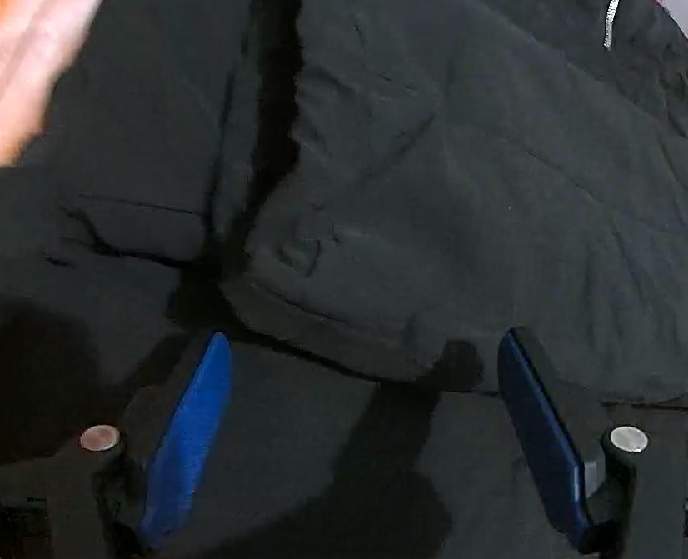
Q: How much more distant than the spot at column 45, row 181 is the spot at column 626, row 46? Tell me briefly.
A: 144 mm, approximately.
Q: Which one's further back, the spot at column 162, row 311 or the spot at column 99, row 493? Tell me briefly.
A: The spot at column 162, row 311, by depth.
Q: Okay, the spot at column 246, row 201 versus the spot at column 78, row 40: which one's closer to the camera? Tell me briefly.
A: Going with the spot at column 246, row 201.
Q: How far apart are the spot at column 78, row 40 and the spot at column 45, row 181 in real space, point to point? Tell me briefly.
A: Roughly 69 mm in a straight line.
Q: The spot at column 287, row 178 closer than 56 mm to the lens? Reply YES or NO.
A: NO
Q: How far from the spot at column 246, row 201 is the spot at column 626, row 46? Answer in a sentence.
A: I get 287 mm.
